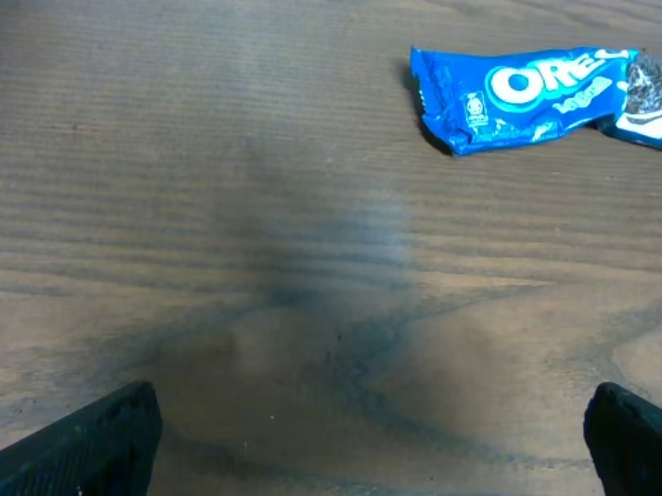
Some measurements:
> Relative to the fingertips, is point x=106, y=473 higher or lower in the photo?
lower
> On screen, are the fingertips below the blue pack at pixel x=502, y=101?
yes
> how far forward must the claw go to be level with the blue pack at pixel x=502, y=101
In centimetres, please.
roughly 15.5 centimetres
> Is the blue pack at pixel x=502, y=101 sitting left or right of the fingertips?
right
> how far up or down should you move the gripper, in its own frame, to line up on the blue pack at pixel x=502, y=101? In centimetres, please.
4.1 centimetres up
